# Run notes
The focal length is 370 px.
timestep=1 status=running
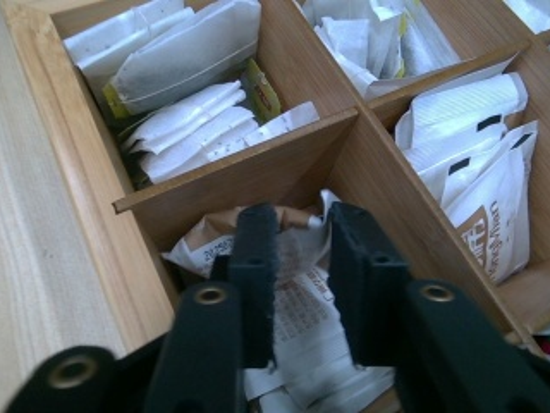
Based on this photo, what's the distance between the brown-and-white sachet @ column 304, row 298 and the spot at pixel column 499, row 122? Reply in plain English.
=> A string stretched from the brown-and-white sachet @ column 304, row 298 to the spot at pixel column 499, row 122 would measure 8.8 centimetres.
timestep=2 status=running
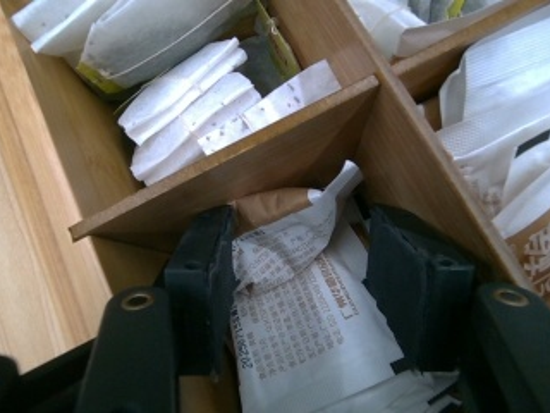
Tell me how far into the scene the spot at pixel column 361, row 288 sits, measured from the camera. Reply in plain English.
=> Seen from the camera, the spot at pixel column 361, row 288 lies at a depth of 9.5 centimetres.
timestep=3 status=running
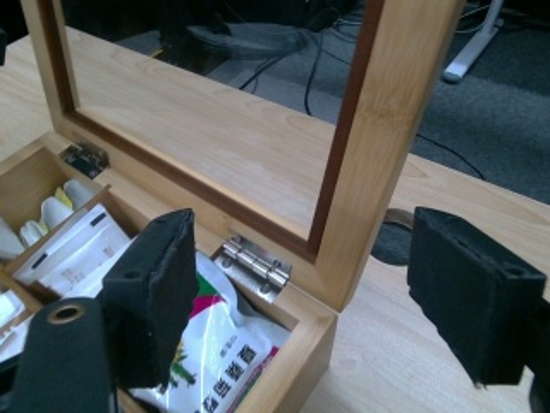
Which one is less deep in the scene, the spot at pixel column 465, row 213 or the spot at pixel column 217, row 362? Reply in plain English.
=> Of the two, the spot at pixel column 465, row 213 and the spot at pixel column 217, row 362, the one nearest the camera is the spot at pixel column 217, row 362.
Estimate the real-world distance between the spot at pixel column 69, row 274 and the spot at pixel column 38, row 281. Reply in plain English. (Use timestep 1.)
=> The estimated distance from the spot at pixel column 38, row 281 to the spot at pixel column 69, row 274 is 1.2 centimetres.
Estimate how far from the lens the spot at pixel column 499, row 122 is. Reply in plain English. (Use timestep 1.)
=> In camera coordinates, the spot at pixel column 499, row 122 has a depth of 12.4 centimetres.
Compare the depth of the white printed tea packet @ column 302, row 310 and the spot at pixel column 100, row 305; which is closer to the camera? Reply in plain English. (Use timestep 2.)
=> Comparing the white printed tea packet @ column 302, row 310 and the spot at pixel column 100, row 305, the smaller distance from the camera belongs to the spot at pixel column 100, row 305.
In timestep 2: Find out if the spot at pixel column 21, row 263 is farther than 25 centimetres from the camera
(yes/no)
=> No
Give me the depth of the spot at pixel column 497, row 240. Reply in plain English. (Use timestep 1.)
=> From where the picture was taken, the spot at pixel column 497, row 240 is about 12.8 centimetres away.
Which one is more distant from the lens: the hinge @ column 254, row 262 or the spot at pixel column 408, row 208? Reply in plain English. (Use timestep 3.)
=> Between the hinge @ column 254, row 262 and the spot at pixel column 408, row 208, the greater distance from the camera belongs to the spot at pixel column 408, row 208.
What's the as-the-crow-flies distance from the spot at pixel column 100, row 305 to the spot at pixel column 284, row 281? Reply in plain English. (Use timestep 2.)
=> In the real scene, the spot at pixel column 100, row 305 and the spot at pixel column 284, row 281 are separated by 4.8 centimetres, point to point.
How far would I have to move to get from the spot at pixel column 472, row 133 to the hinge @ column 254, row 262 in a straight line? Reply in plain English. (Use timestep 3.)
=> The straight-line distance between the spot at pixel column 472, row 133 and the hinge @ column 254, row 262 is 130.2 centimetres.
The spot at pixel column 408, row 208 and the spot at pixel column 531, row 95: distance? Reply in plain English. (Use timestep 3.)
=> A straight line from the spot at pixel column 408, row 208 to the spot at pixel column 531, row 95 would be 141.5 centimetres long.
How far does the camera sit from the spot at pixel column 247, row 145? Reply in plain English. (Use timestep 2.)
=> The distance from the camera to the spot at pixel column 247, row 145 comes out to 7.6 centimetres.
